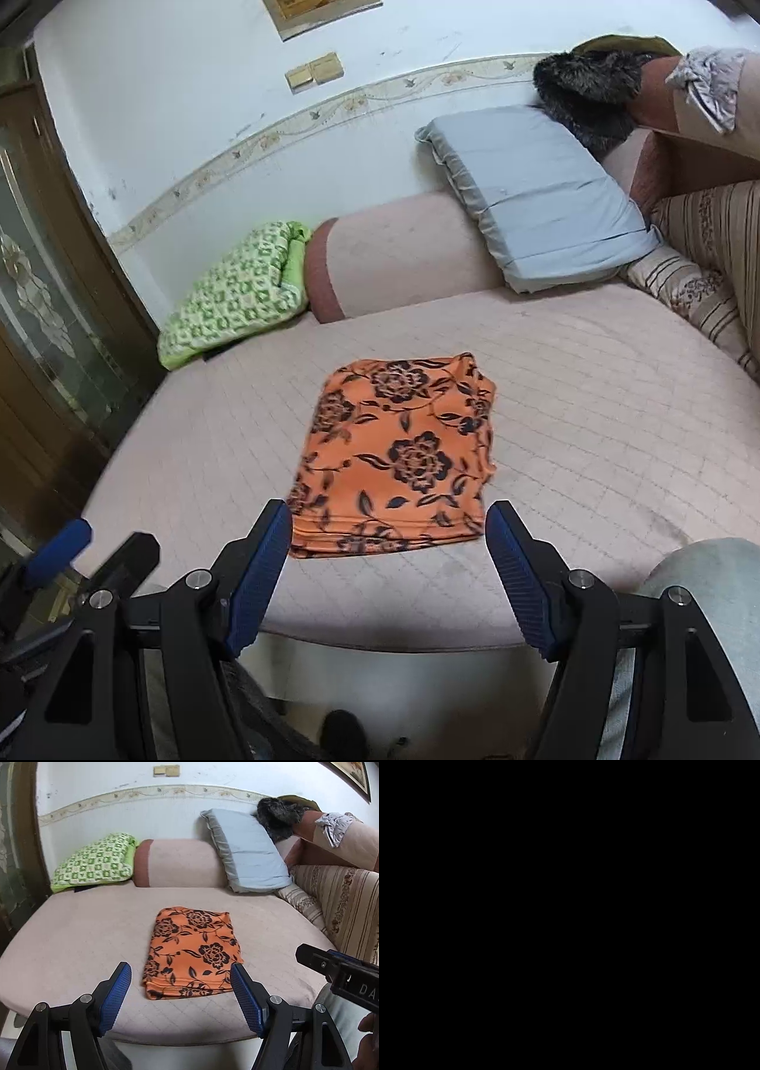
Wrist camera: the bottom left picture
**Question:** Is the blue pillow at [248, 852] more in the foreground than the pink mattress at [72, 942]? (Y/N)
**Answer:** N

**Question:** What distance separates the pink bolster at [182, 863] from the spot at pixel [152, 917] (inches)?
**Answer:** 14.8in

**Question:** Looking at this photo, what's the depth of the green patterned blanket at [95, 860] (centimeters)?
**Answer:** Its depth is about 76.0cm.

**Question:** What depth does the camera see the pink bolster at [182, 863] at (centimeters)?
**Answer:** That's 85.7cm.

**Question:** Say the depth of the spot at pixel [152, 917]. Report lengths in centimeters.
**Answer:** About 62.8cm.

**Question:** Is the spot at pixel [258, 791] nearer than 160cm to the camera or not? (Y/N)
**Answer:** Y

